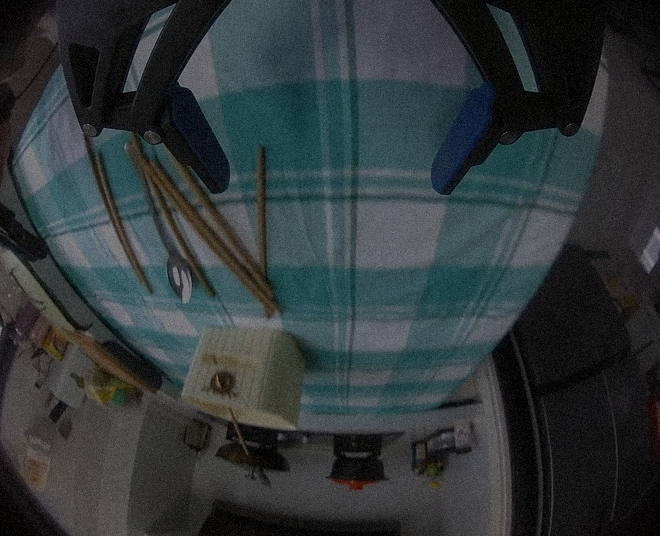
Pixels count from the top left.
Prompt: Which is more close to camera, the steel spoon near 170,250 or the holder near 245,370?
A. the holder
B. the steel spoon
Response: B.

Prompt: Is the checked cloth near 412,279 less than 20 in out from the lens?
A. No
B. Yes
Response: B.

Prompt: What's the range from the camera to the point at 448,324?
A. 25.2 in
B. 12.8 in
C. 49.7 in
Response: B.

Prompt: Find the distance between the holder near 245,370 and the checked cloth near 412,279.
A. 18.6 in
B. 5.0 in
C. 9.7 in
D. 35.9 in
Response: C.

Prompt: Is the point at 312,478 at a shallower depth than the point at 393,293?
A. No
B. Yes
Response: A.

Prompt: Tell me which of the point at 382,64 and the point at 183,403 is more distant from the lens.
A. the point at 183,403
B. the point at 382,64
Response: A.

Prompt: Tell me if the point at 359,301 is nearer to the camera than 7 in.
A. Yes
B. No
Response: B.

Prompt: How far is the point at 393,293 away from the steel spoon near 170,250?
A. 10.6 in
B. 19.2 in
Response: A.

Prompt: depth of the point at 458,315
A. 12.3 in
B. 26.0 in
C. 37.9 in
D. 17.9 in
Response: A.

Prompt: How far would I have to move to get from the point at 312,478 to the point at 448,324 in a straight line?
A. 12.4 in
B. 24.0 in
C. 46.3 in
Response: C.

